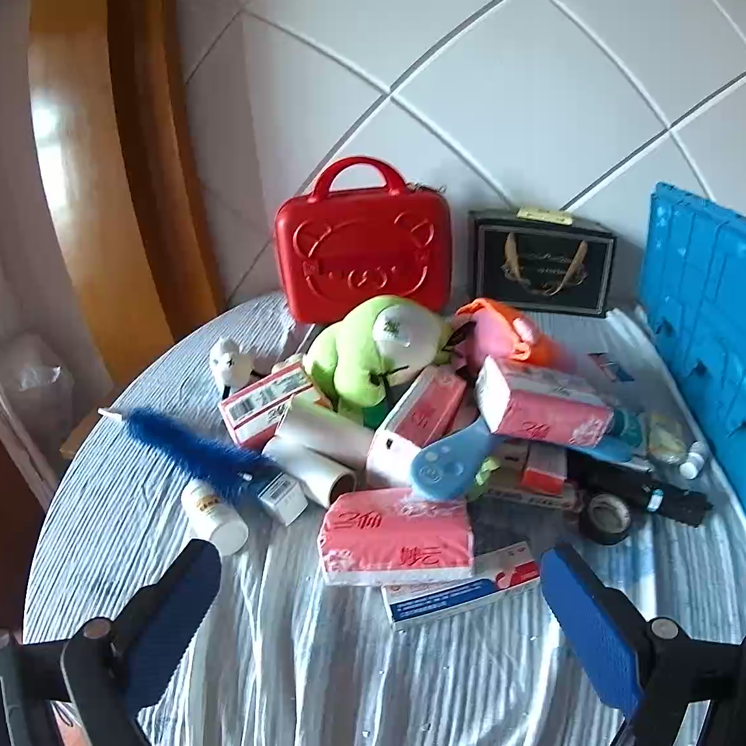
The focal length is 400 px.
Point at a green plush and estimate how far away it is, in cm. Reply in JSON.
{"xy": [386, 338], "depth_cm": 37.8}
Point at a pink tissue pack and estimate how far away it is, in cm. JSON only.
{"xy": [379, 538], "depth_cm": 28.8}
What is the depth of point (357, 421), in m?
0.463
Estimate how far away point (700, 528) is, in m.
0.326
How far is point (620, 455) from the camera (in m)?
0.367
